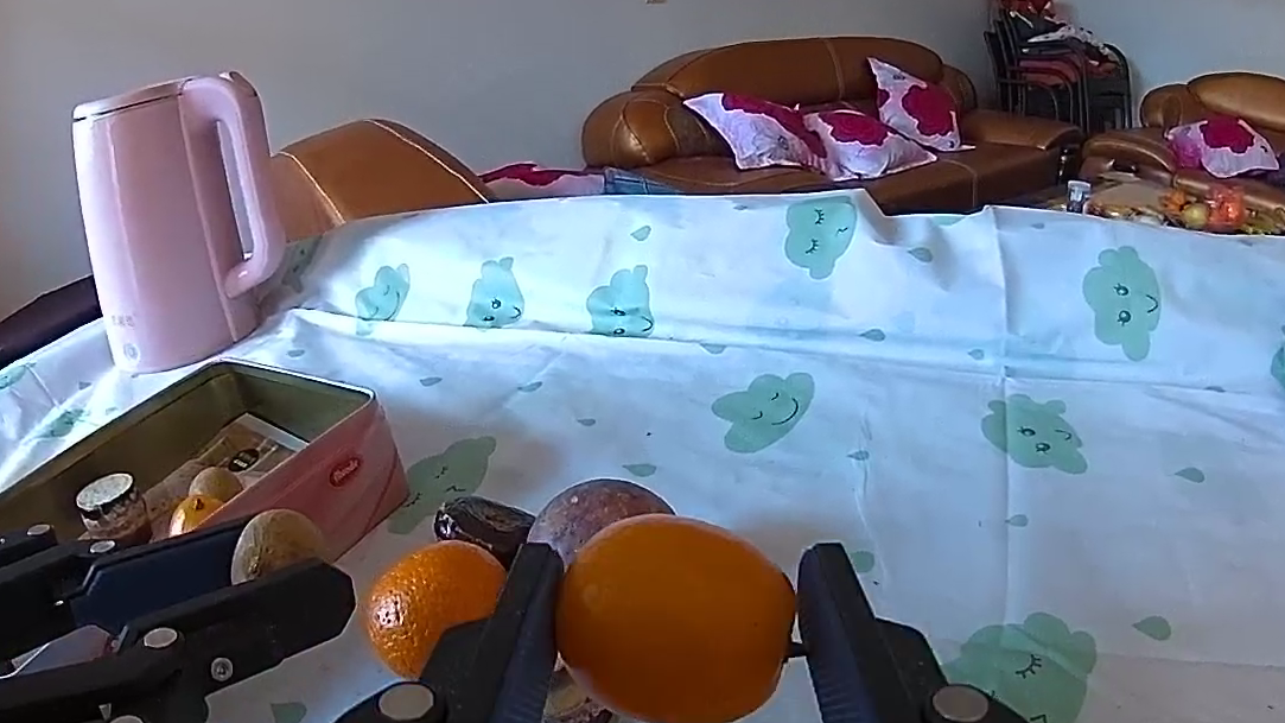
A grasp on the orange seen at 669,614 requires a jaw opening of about 36 mm.
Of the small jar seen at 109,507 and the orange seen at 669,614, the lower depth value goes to the orange.
